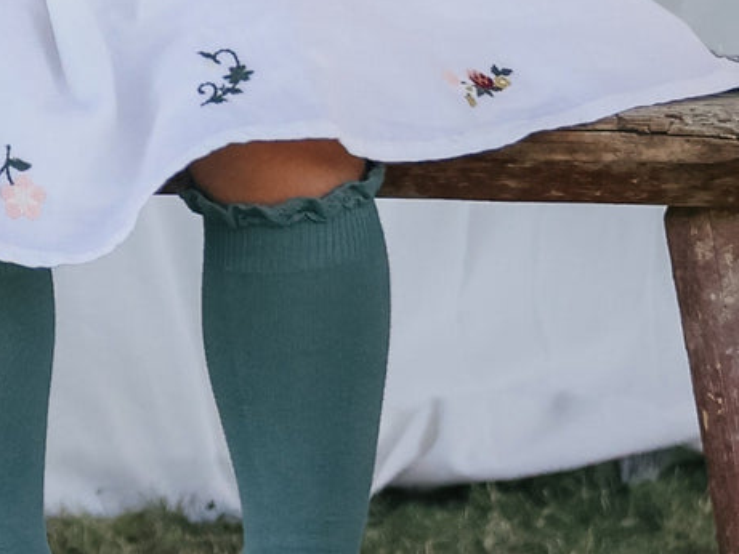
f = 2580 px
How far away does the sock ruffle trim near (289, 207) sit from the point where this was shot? 1120 mm
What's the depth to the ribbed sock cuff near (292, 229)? 1126 mm
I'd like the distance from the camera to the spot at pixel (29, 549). 1172 mm
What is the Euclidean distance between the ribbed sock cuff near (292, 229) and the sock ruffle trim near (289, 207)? 11 mm
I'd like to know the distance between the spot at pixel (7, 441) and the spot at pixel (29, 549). 52 mm
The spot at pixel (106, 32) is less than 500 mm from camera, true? No
